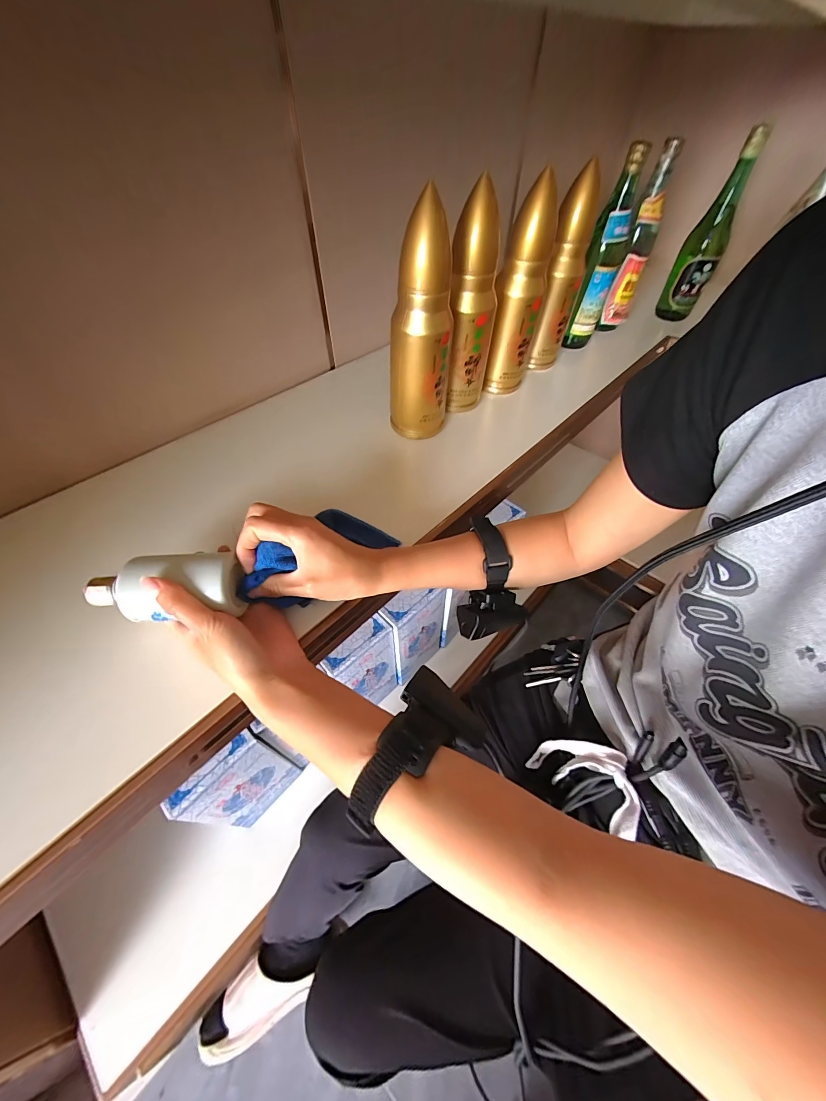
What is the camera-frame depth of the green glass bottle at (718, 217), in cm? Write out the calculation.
Edges: (766, 122), (667, 320)
True size across the view: about 40.9 cm
Size in the image = sqrt((766 - 667)^2 + (320 - 122)^2) = 221 px
Focal length: about 370 px
Distance from the camera = focal length * true size / size in the image = 370 * 40.9 / 221 = 68.5 cm
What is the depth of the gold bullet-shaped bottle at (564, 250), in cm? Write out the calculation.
Edges: (588, 162), (546, 370)
True size across the view: about 31.4 cm
Size in the image = sqrt((588 - 546)^2 + (370 - 162)^2) = 212 px
Distance from the camera = focal length * true size / size in the image = 370 * 31.4 / 212 = 54.8 cm
